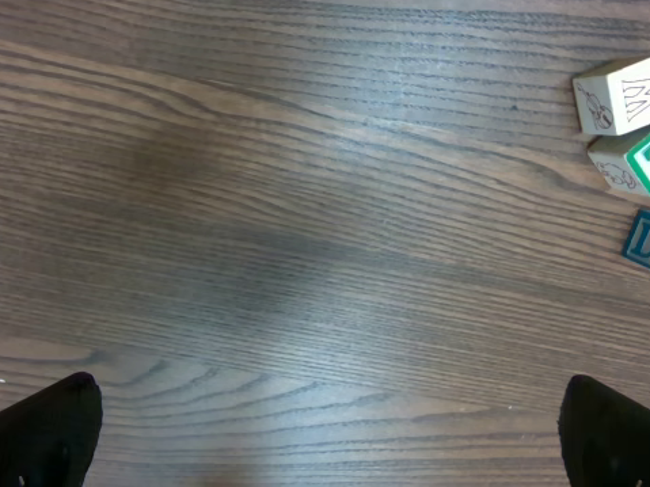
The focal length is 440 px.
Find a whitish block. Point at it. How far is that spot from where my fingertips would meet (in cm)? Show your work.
Where the fingertips would meet: at (319, 400), depth: about 9.5 cm
Whitish block: at (623, 91), depth: about 20.6 cm
Ahead = object depth - fingertip depth = 20.6 - 9.5 = 11.1 cm
Right of the fingertips: about 14.2 cm
Down from the fingertips: about -10.6 cm
Distance = sqrt(ahead^2 + right^2 + down^2) = sqrt(11.1^2 + 14.2^2 + (-10.6)^2) = 20.9 cm
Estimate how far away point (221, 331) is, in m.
0.26
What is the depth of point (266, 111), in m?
0.23
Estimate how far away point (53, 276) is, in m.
0.25
